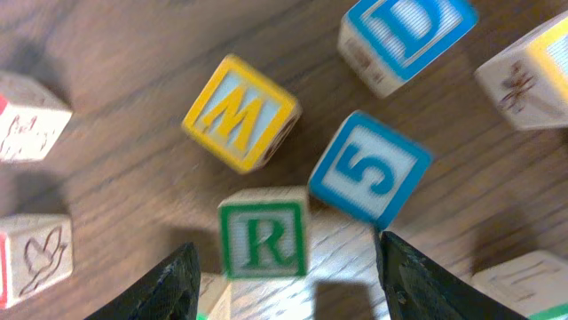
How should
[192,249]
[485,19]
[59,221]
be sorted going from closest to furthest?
[192,249] < [485,19] < [59,221]

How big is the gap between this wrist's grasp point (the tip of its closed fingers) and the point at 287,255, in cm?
0.5

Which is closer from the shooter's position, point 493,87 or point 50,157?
point 493,87

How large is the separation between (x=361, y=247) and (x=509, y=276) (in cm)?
5.5

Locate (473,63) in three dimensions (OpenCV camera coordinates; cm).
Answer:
(8.0, -3.9, 11.8)

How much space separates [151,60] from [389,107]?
0.111 m

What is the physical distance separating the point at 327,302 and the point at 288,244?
0.050 meters

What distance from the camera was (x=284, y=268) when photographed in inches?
3.87

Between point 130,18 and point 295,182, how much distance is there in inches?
4.39

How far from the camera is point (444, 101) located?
4.73 inches

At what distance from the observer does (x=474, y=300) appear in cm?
5.6

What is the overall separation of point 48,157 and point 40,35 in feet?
0.202

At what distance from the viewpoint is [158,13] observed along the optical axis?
135 millimetres

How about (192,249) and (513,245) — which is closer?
(192,249)

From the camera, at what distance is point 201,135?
0.101 m

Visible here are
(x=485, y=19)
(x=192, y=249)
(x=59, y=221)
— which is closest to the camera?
(x=192, y=249)

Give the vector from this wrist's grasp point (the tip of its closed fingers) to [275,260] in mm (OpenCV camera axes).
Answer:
(-2, 0, 4)

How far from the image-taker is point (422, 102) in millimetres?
121

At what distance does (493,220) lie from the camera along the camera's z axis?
0.390 feet

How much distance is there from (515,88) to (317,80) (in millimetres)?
72

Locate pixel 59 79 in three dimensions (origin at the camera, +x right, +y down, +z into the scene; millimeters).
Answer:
(-111, -39, 143)

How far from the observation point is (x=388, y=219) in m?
0.093

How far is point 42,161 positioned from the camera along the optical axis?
0.476 feet

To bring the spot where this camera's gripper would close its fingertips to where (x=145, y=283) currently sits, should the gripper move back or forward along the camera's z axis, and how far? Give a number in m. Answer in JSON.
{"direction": "back", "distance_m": 0.025}

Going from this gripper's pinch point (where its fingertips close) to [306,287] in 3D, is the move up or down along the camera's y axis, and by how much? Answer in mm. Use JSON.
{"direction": "down", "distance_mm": 23}

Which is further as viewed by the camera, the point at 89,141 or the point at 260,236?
the point at 89,141

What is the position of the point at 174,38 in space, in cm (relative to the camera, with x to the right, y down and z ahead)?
(-5.0, -5.6, 13.5)
